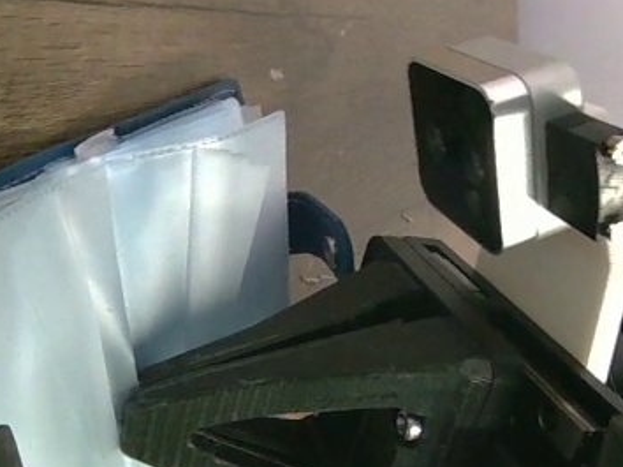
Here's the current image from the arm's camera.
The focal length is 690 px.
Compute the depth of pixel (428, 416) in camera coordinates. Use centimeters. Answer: 15.4
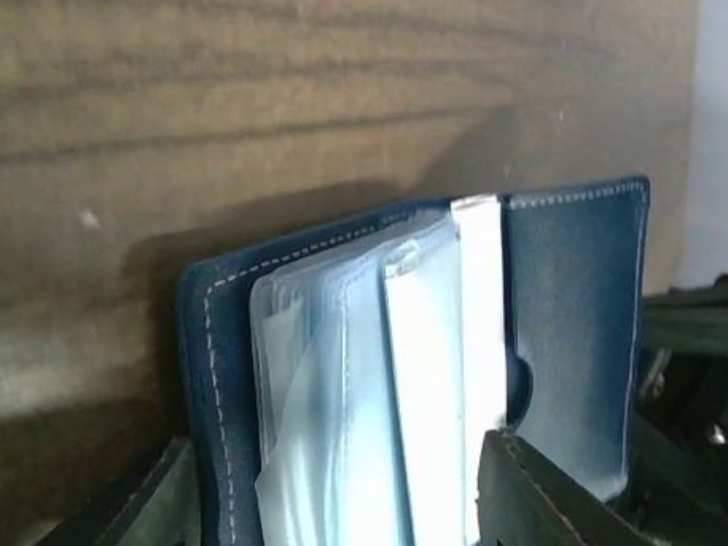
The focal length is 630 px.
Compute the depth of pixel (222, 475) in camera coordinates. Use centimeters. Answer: 10.0
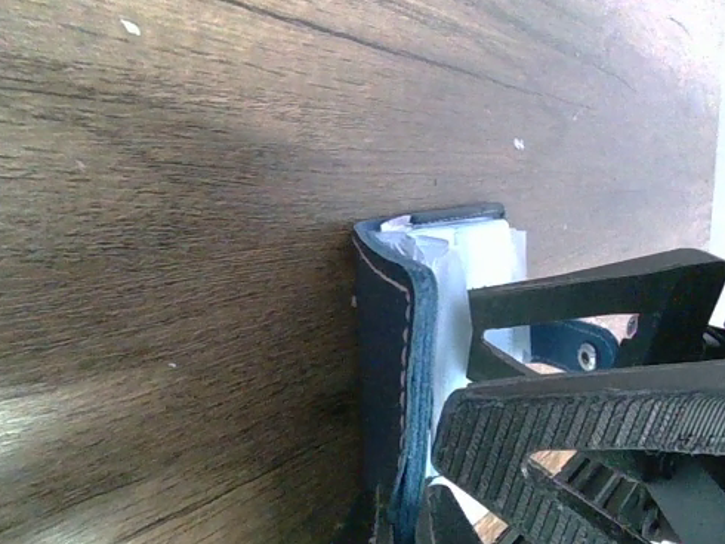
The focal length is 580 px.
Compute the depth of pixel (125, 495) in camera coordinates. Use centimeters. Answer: 10.4
